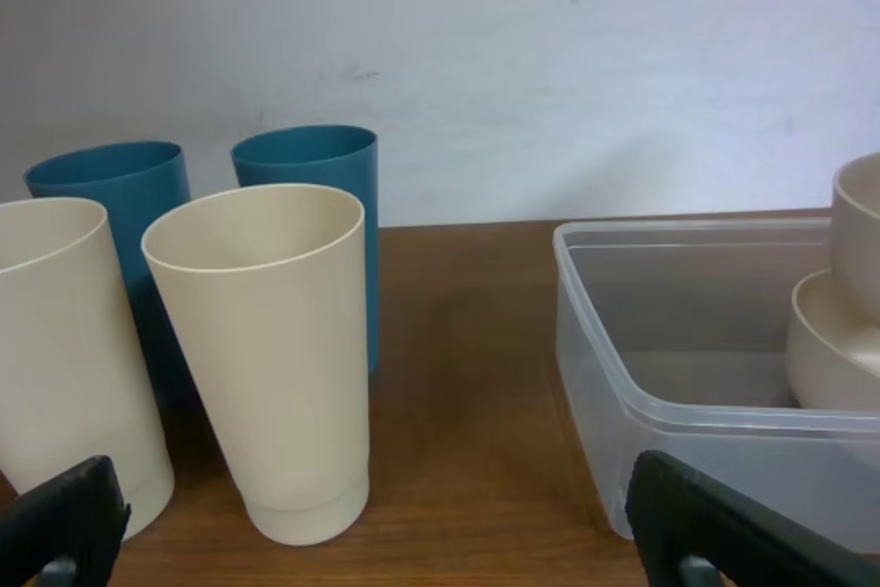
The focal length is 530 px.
Q: I'd like the distance from the camera to the blue cup at (127, 176). Measure in millimeters.
A: 282 mm
Q: What distance lies between the bowl at (866, 185) and the tips of the gripper? Measure in millimeters.
A: 305 mm
Q: which direction should the robot hand go, and how much, to face the blue cup at (127, 176) straight on
Measure in millimeters.
A: 136 mm to the left and 5 mm up
Q: Is the container at (675, 292) beyond where the jaws end up after a 200 mm advance along their pointing direction?
A: yes
